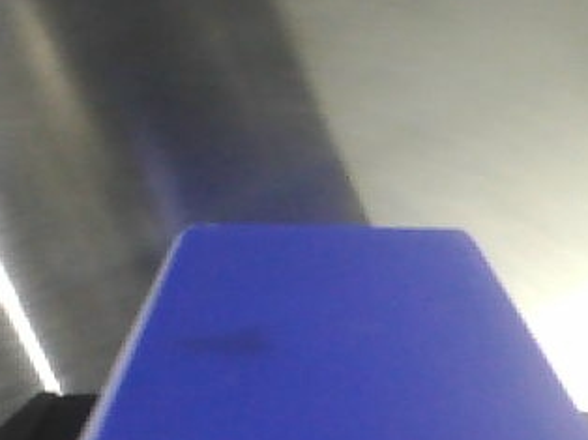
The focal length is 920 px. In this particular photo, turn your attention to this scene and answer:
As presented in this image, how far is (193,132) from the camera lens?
180mm

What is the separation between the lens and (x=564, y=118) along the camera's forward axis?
0.627 ft

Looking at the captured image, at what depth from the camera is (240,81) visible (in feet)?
0.591

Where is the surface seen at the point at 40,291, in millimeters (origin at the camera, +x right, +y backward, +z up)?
(-49, -180, -14)

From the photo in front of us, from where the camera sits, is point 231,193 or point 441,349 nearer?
point 441,349

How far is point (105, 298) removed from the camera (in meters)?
0.182

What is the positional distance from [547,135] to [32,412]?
124 millimetres

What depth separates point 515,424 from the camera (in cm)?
7.6

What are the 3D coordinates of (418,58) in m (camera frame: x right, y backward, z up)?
(0.025, -0.185, 0.032)

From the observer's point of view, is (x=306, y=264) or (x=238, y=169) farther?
(x=238, y=169)

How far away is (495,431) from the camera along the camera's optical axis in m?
0.075

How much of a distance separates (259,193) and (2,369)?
0.061 m

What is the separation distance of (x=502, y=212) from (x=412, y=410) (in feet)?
0.392

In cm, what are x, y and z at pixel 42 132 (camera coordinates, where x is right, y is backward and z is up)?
(-4.7, -17.6, 1.6)

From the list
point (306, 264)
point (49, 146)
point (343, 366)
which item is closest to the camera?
point (343, 366)

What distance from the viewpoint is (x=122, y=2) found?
0.174 meters

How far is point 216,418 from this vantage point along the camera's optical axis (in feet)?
0.254

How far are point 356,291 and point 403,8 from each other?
94 millimetres

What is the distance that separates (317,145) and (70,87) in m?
0.048

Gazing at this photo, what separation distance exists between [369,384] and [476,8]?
0.120 metres

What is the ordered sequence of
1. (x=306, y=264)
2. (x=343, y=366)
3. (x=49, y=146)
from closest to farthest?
(x=343, y=366) → (x=306, y=264) → (x=49, y=146)

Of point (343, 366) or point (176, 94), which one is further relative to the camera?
point (176, 94)

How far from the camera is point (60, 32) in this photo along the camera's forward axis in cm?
17.4
